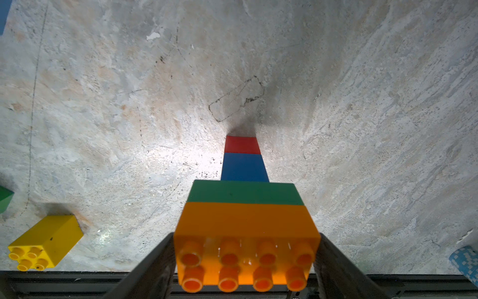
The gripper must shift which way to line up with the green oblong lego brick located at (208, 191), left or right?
From what I can see, left.
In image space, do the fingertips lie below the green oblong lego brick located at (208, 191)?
Yes.
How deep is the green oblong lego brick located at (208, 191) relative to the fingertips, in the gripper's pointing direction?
Approx. 9 millimeters.
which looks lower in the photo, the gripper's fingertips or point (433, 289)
In the photo, point (433, 289) appears lower than the gripper's fingertips.
